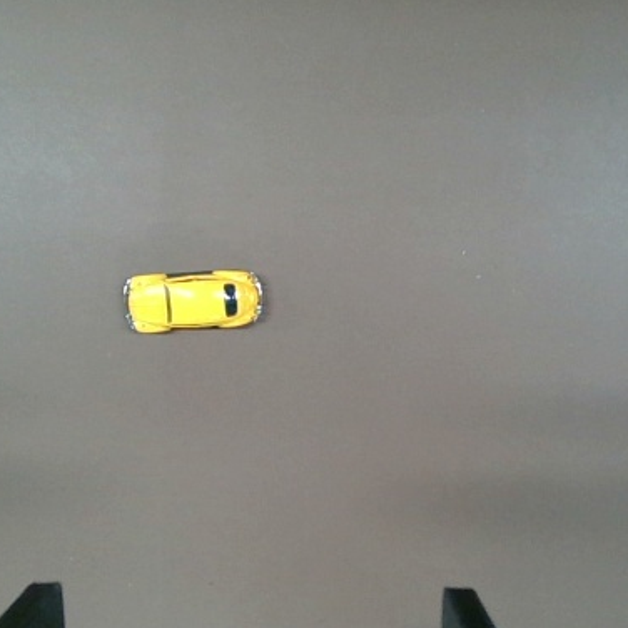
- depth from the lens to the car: 51 cm
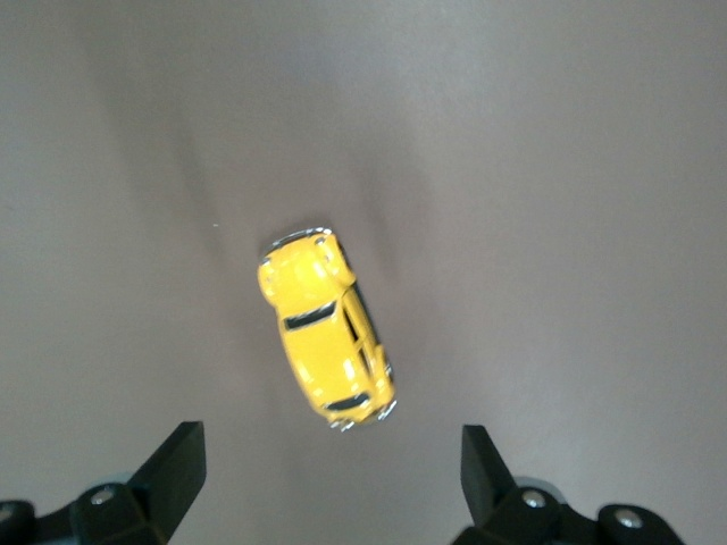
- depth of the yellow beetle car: 22 cm
